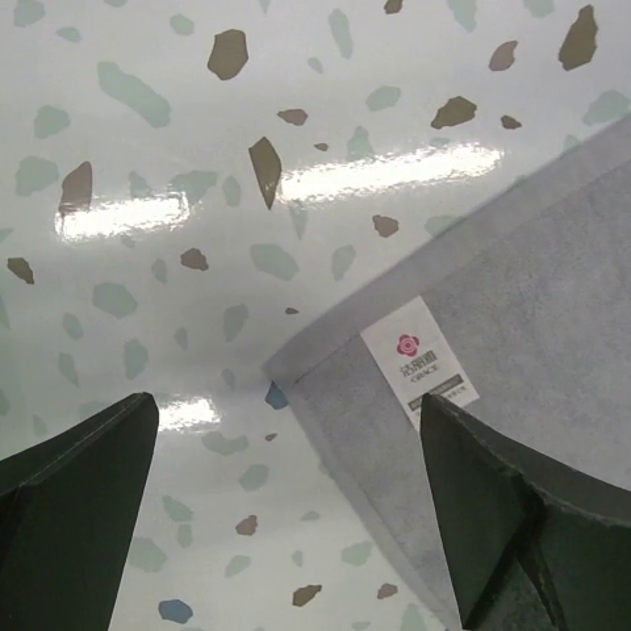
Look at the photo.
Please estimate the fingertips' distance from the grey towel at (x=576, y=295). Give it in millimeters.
147
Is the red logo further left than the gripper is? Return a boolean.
false
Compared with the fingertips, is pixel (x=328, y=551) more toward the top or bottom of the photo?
bottom
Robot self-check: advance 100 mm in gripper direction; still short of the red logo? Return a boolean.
false
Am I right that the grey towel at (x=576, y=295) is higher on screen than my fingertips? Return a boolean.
true
